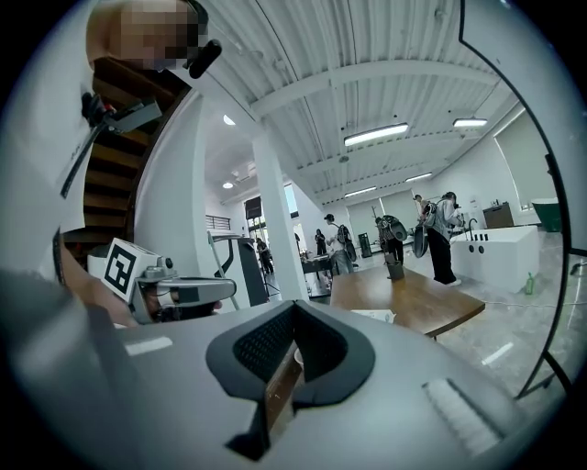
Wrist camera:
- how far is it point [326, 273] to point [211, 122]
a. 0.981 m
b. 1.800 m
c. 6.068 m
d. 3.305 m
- d
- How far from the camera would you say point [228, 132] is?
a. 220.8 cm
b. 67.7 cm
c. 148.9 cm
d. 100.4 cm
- a
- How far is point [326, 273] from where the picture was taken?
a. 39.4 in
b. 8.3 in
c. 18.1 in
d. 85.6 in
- d
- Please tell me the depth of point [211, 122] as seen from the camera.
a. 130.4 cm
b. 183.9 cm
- b
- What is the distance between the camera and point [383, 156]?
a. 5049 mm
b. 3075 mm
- b
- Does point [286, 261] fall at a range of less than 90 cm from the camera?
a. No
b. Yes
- a
